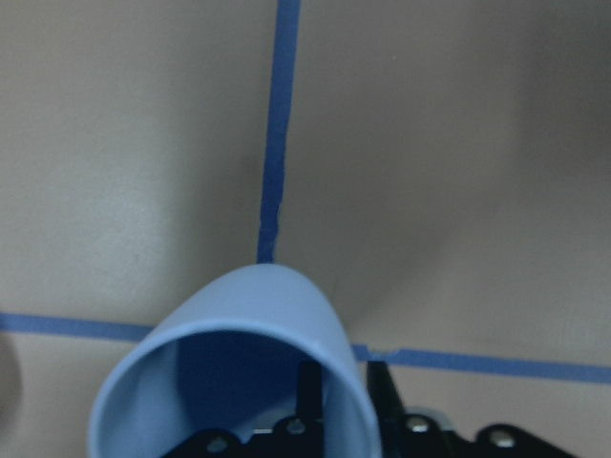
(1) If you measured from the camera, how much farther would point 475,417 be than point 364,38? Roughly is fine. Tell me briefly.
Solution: Point 475,417 sits deeper in the scene than point 364,38, by 5cm.
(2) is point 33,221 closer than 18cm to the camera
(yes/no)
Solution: no
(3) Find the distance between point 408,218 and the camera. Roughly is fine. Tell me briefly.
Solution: Relative to the camera, point 408,218 sits at a depth of 24cm.
